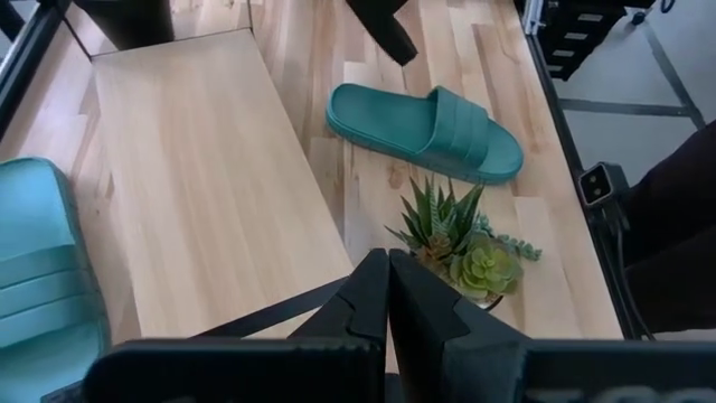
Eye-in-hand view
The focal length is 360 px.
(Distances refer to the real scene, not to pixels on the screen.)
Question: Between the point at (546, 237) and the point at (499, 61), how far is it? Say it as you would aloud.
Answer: Twelve inches

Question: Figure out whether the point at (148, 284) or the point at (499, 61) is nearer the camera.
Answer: The point at (148, 284)

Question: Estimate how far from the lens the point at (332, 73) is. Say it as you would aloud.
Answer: Twenty-one inches

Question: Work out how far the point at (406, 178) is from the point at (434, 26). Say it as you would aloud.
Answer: Twelve inches

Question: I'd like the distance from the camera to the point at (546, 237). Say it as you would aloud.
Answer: Eighteen inches

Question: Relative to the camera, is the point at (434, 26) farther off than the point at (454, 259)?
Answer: Yes

